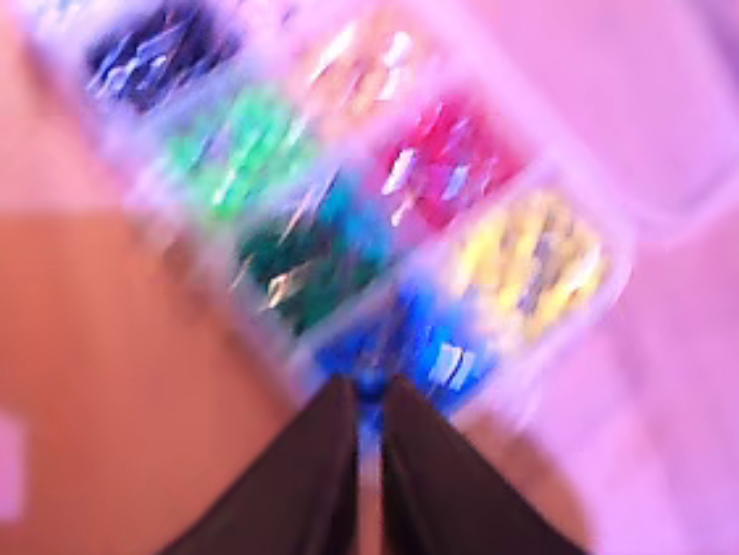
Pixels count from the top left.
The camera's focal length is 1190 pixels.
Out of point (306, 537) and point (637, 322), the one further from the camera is point (637, 322).
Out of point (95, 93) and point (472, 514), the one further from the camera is point (95, 93).
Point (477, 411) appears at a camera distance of 8.8 inches.
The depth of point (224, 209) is 8.7 inches.
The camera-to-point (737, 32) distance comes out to 9.9 inches.
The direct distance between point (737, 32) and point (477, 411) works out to 4.0 inches.
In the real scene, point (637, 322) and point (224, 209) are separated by 3.2 inches, point to point.
